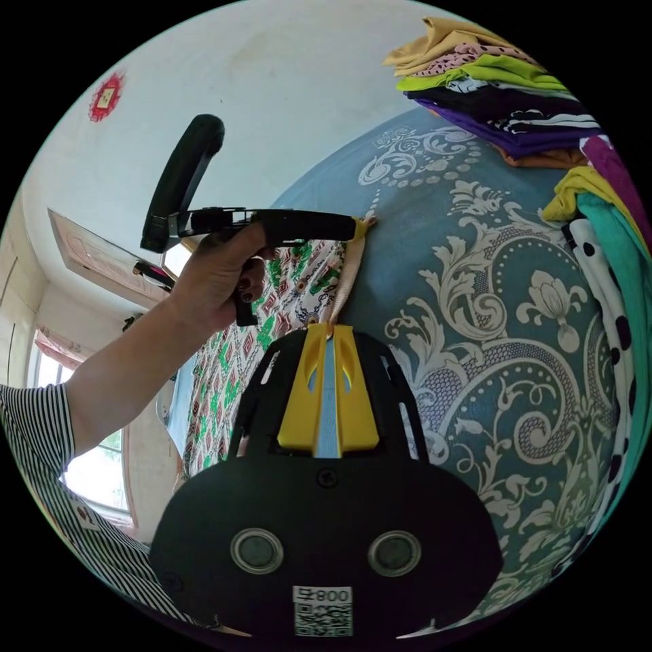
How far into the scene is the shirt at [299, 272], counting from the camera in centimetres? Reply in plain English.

The camera is separated from the shirt at [299, 272] by 36.6 centimeters.

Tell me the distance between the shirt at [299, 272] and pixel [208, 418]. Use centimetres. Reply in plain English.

The distance from the shirt at [299, 272] to pixel [208, 418] is 49.9 centimeters.

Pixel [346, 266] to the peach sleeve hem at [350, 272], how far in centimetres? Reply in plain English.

Taking depth into account, pixel [346, 266] and the peach sleeve hem at [350, 272] are 1.5 centimeters apart.

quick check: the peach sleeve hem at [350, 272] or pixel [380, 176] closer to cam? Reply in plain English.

The nearer to the camera, of the peach sleeve hem at [350, 272] and pixel [380, 176], is the peach sleeve hem at [350, 272].

